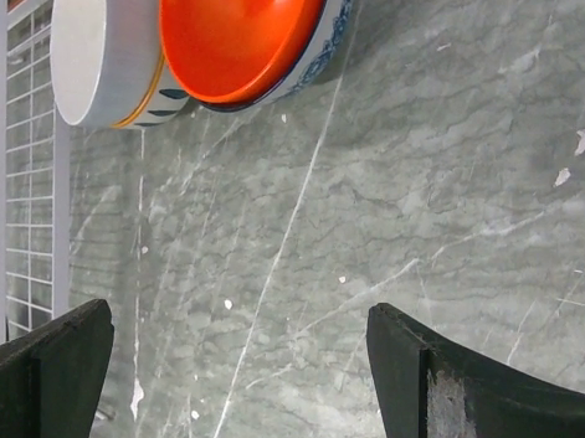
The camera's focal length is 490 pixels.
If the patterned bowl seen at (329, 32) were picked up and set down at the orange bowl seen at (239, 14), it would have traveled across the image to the left.
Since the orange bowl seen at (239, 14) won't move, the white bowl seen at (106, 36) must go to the right in the image to meet it.
